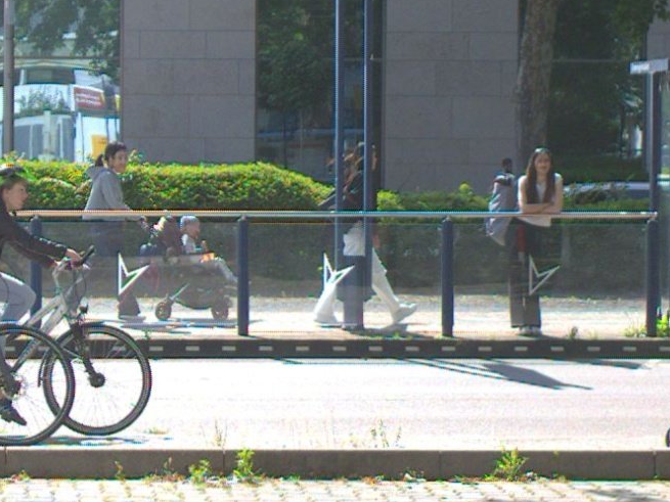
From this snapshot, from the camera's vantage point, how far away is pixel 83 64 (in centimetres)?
6655

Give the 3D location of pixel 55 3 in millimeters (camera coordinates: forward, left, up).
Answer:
(66511, 5305, 4675)

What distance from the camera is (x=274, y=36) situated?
219ft

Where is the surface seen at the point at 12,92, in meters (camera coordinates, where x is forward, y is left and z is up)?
(66.26, 6.10, 2.98)

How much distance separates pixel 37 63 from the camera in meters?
61.4

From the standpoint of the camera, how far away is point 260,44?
66.6 meters

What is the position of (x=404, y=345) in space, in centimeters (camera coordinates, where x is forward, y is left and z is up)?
(2997, -59, -80)

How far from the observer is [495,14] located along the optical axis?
66959 mm

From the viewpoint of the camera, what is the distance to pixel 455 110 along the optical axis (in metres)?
67.0

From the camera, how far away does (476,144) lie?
2639 inches

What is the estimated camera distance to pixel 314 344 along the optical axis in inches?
1177

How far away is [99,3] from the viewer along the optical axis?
2622 inches
